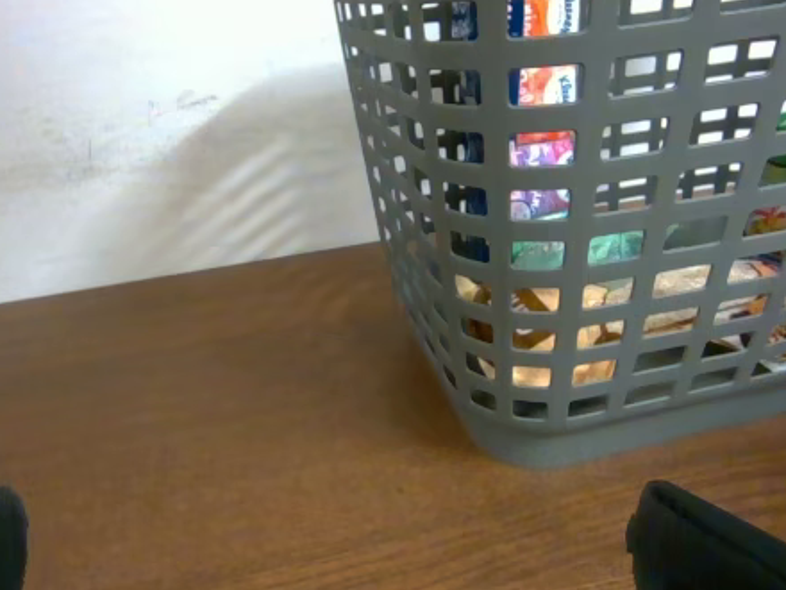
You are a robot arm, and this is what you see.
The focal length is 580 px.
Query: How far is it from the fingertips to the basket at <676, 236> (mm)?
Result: 218 mm
